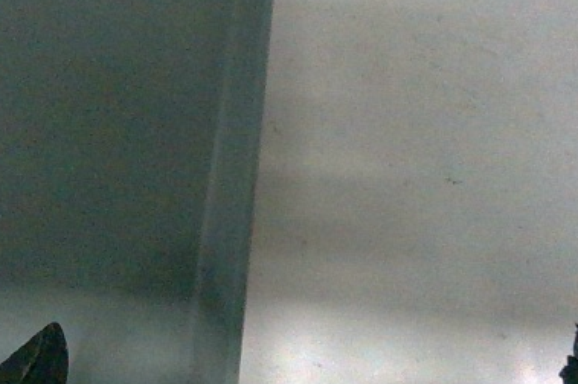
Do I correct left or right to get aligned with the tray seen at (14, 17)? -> left
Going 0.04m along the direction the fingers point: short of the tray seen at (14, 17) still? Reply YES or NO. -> YES
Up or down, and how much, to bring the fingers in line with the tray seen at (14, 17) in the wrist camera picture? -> up by 0.035m
